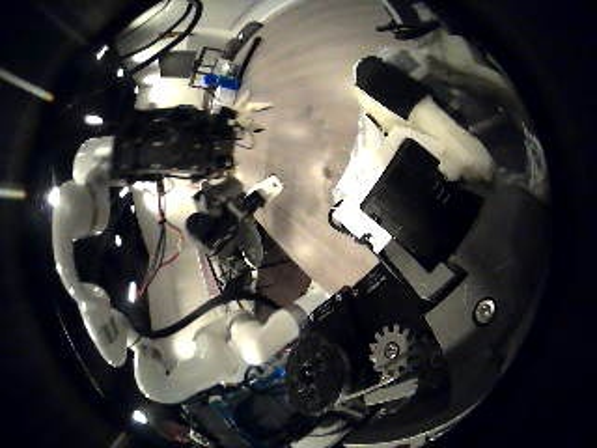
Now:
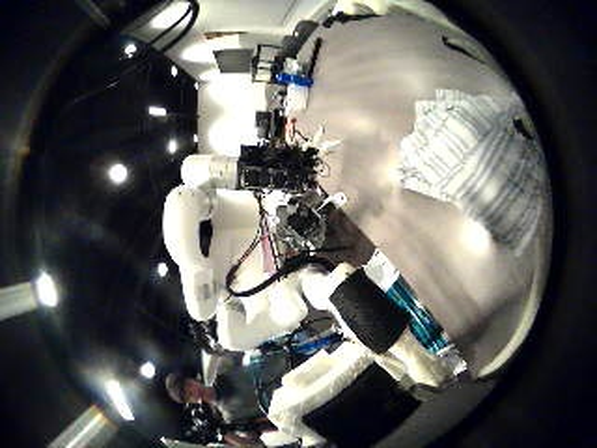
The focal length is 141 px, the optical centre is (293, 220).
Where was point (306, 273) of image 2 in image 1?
[232, 321]
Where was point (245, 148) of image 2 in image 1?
moved
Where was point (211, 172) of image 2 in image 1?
moved
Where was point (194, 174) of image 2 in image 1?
moved
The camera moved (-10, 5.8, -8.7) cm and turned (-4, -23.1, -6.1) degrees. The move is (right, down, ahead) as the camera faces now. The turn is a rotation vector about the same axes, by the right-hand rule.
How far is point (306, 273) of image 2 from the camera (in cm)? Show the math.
Same point in image 1: (232, 321)
Lens distortion: too large to triangulate
Estimated depth ≈ 46.6 cm
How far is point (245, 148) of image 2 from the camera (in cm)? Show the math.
Same point in image 1: it moved, so can't triangulate
Estimated depth ≈ 23.3 cm
